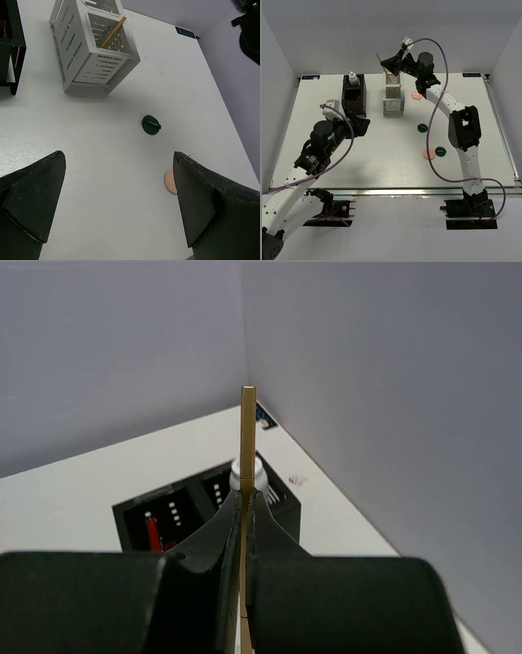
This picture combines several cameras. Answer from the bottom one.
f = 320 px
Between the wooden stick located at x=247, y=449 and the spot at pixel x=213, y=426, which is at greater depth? the spot at pixel x=213, y=426
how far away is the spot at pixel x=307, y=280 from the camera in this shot around 44.2 centimetres
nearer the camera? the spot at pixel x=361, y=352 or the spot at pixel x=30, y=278 the spot at pixel x=361, y=352
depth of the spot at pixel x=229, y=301 around 63.1 centimetres
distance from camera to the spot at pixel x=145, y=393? around 66.5 centimetres
